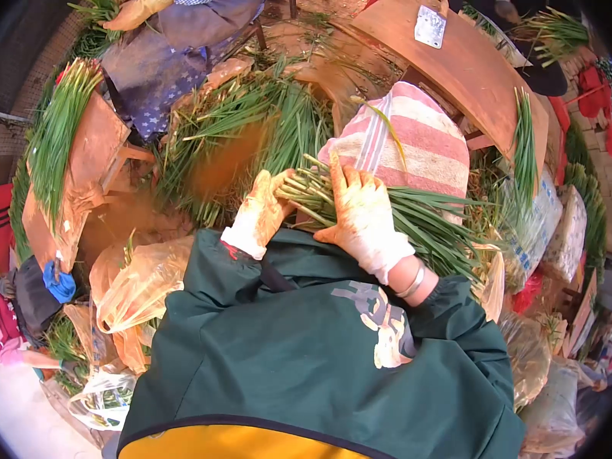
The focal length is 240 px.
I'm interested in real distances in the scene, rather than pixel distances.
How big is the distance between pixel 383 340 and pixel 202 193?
70.7cm

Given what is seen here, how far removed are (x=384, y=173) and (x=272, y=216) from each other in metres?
0.190

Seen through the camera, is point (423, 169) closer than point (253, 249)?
No

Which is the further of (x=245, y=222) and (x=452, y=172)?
(x=452, y=172)

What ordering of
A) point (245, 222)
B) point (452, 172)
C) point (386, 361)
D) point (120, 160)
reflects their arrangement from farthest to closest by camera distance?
point (120, 160)
point (452, 172)
point (245, 222)
point (386, 361)

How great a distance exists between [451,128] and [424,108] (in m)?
0.063

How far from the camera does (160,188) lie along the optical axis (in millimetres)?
767

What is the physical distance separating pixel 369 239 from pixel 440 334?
0.162 m

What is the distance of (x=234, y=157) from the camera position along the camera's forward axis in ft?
2.255

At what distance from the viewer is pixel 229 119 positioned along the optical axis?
645 millimetres

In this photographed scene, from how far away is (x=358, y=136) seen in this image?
35.6 cm

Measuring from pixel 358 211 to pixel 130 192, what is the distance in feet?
3.057

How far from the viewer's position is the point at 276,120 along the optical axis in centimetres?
65.6

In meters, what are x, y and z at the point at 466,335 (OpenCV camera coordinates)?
(0.214, 0.139, 0.234)

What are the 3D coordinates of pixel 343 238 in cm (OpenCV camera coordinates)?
(5.1, 1.2, 31.7)

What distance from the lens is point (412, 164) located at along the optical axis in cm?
34.9

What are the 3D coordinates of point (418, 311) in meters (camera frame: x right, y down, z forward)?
(0.155, 0.112, 0.280)

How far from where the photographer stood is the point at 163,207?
77.1cm

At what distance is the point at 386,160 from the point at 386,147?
0.069 ft

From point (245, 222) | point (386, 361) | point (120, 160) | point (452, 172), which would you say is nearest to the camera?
point (386, 361)

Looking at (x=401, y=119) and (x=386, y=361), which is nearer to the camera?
(x=386, y=361)

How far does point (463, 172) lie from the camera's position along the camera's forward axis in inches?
13.55

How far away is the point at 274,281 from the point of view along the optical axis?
1.141ft
